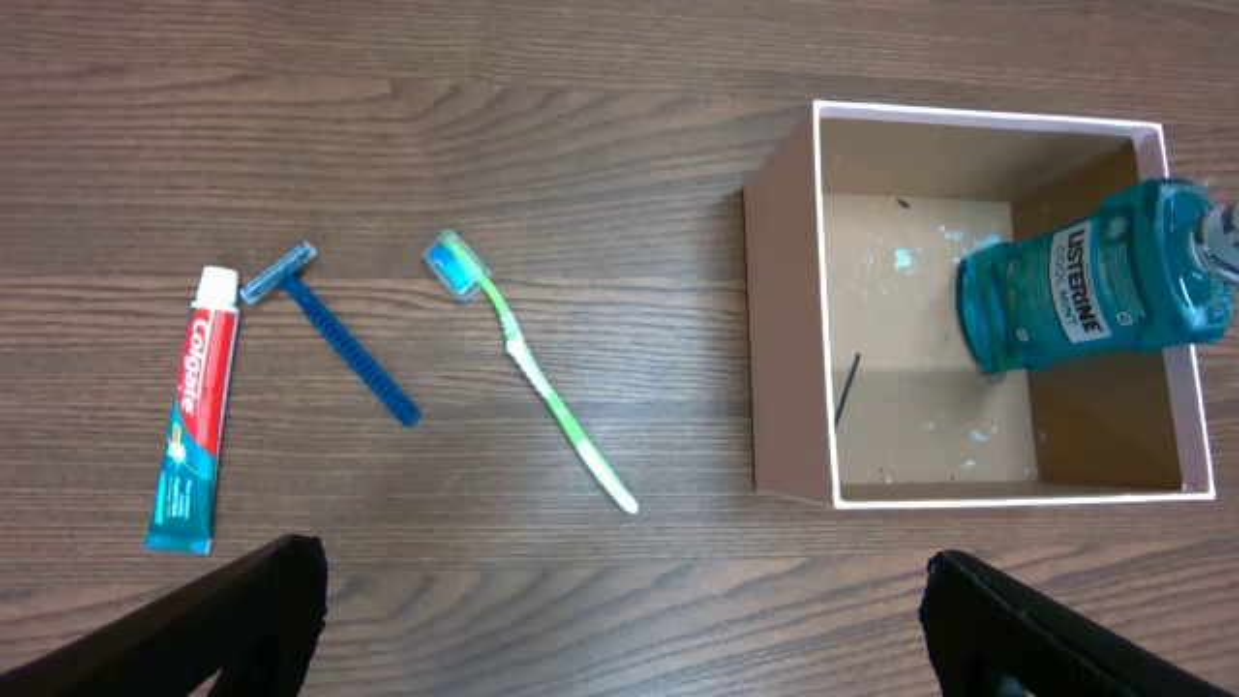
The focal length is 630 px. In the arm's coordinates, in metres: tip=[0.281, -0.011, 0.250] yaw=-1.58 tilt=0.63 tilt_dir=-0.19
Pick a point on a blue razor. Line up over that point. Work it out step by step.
Blue razor: pixel (281, 273)
Where the gripper would land: (555, 486)
Error right in the picture ≈ -0.148 m
Error up in the picture ≈ 0.111 m
Picture right, in the arm's axes = (cos(yaw), sin(yaw)) = (cos(-1.58), sin(-1.58)) = (-0.009, -1.000)
Picture up, in the arm's axes = (-sin(yaw), cos(yaw)) = (1.000, -0.009)
Move = error right * picture right + error up * picture up = -0.148 * (-0.009, -1.000) + 0.111 * (1.000, -0.009) = (0.112, 0.147) m
Target = tip + move = (0.281, -0.011) + (0.112, 0.147) = (0.393, 0.136) m
Length of the move = sqrt(0.112^2 + 0.147^2) = 0.185 m
Lined up to begin with (within 0.02 m)? 0.185 >= 0.02, so no
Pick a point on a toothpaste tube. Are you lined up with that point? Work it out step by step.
Toothpaste tube: pixel (182, 515)
Where the gripper would land: (555, 486)
Error right in the picture ≈ -0.186 m
Error up in the picture ≈ -0.016 m
Picture right, in the arm's axes = (cos(yaw), sin(yaw)) = (cos(-1.58), sin(-1.58)) = (-0.009, -1.000)
Picture up, in the arm's axes = (-sin(yaw), cos(yaw)) = (1.000, -0.009)
Move = error right * picture right + error up * picture up = -0.186 * (-0.009, -1.000) + (-0.016) * (1.000, -0.009) = (-0.014, 0.186) m
Target = tip + move = (0.281, -0.011) + (-0.014, 0.186) = (0.267, 0.175) m
Length of the move = sqrt((-0.014)^2 + 0.186^2) = 0.187 m
Lined up (within 0.02 m)? 0.187 >= 0.02, so no
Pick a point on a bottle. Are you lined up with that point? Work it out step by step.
Bottle: pixel (1112, 283)
Where the gripper would land: (555, 486)
Error right in the picture ≈ 0.252 m
Error up in the picture ≈ 0.098 m
Picture right, in the arm's axes = (cos(yaw), sin(yaw)) = (cos(-1.58), sin(-1.58)) = (-0.009, -1.000)
Picture up, in the arm's axes = (-sin(yaw), cos(yaw)) = (1.000, -0.009)
Move = error right * picture right + error up * picture up = 0.252 * (-0.009, -1.000) + 0.098 * (1.000, -0.009) = (0.096, -0.253) m
Target = tip + move = (0.281, -0.011) + (0.096, -0.253) = (0.377, -0.264) m
Length of the move = sqrt(0.096^2 + (-0.253)^2) = 0.271 m
Lined up (within 0.02 m)? 0.271 >= 0.02, so no
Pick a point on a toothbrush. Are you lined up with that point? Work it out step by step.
Toothbrush: pixel (453, 262)
Where the gripper would land: (555, 486)
Error right in the picture ≈ -0.059 m
Error up in the picture ≈ 0.121 m
Picture right, in the arm's axes = (cos(yaw), sin(yaw)) = (cos(-1.58), sin(-1.58)) = (-0.009, -1.000)
Picture up, in the arm's axes = (-sin(yaw), cos(yaw)) = (1.000, -0.009)
Move = error right * picture right + error up * picture up = -0.059 * (-0.009, -1.000) + 0.121 * (1.000, -0.009) = (0.122, 0.058) m
Target = tip + move = (0.281, -0.011) + (0.122, 0.058) = (0.403, 0.047) m
Length of the move = sqrt(0.122^2 + 0.058^2) = 0.135 m
Lined up (within 0.02 m)? 0.135 >= 0.02, so no
